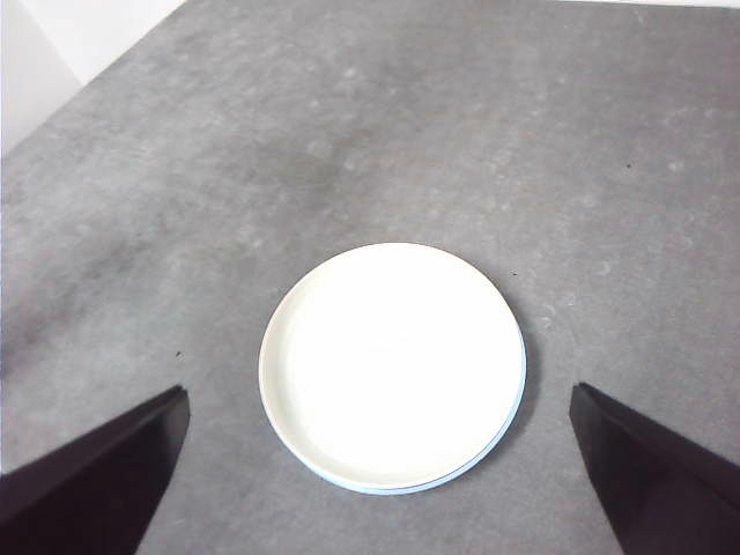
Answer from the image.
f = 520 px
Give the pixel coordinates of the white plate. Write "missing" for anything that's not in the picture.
(x=392, y=364)
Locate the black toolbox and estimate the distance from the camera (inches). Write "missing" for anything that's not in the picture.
missing
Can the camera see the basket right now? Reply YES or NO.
NO
